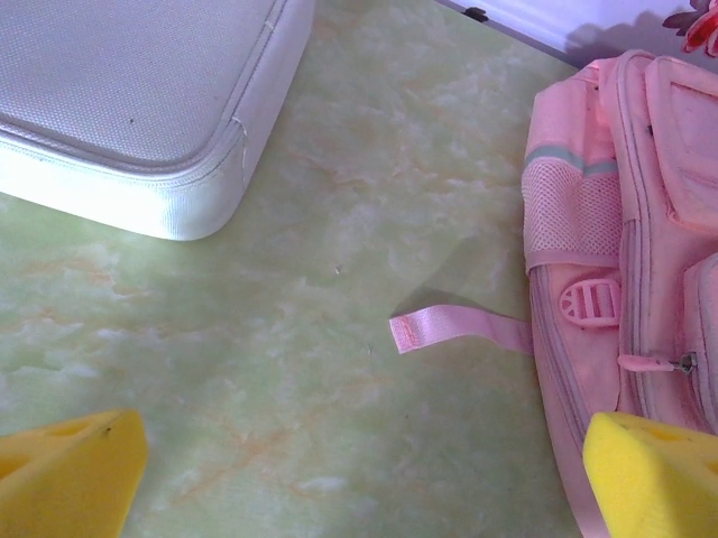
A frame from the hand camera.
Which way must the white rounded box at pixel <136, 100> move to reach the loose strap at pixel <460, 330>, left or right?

Right.

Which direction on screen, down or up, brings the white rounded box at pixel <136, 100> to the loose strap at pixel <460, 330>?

Down.

